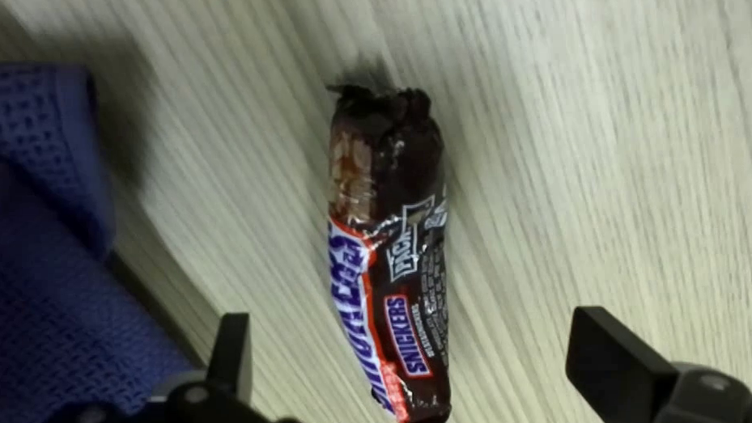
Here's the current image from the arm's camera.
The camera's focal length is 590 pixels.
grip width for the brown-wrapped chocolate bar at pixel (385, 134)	1.5 inches
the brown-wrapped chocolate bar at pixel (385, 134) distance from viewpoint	6.1 inches
